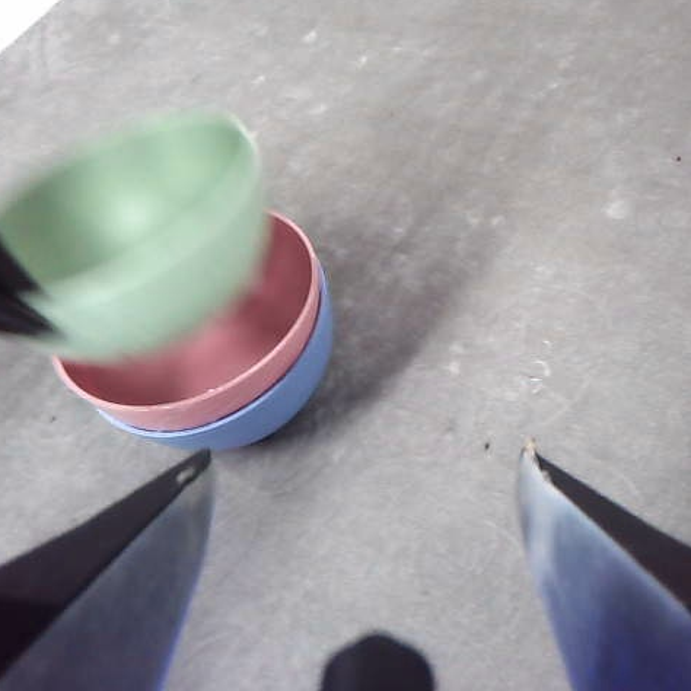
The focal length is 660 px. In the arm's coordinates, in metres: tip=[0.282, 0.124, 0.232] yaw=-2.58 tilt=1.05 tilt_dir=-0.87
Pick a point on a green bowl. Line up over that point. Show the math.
Green bowl: at (129, 233)
Spot straight below the gripper: (466, 685)
Gap right in the image ≈ -0.164 m
Gap up in the image ≈ 0.218 m
Image right, in the arm's axes = (cos(yaw), sin(yaw)) = (cos(-2.58), sin(-2.58)) = (-0.846, -0.533)
Image up, in the arm's axes = (-sin(yaw), cos(yaw)) = (0.533, -0.846)
Move = gap right × image right + gap up × image up = -0.164 × (-0.846, -0.533) + 0.218 × (0.533, -0.846) = (0.255, -0.097) m
New position = tip + move = (0.282, 0.124) + (0.255, -0.097) = (0.537, 0.027) m
Distance to move = √(0.255² + (-0.097)²) = 0.273 m
Lined up already (within 0.02 m)? 0.273 ≥ 0.02, so no
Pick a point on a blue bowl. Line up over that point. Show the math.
Blue bowl: at (276, 400)
Spot straight below the gripper: (466, 685)
Gap right in the image ≈ -0.080 m
Gap up in the image ≈ 0.120 m
Image right, in the arm's axes = (cos(yaw), sin(yaw)) = (cos(-2.58), sin(-2.58)) = (-0.846, -0.533)
Image up, in the arm's axes = (-sin(yaw), cos(yaw)) = (0.533, -0.846)
Move = gap right × image right + gap up × image up = -0.080 × (-0.846, -0.533) + 0.120 × (0.533, -0.846) = (0.132, -0.059) m
New position = tip + move = (0.282, 0.124) + (0.132, -0.059) = (0.414, 0.065) m
Distance to move = √(0.132² + (-0.059)²) = 0.145 m
Lined up already (within 0.02 m)? 0.145 ≥ 0.02, so no
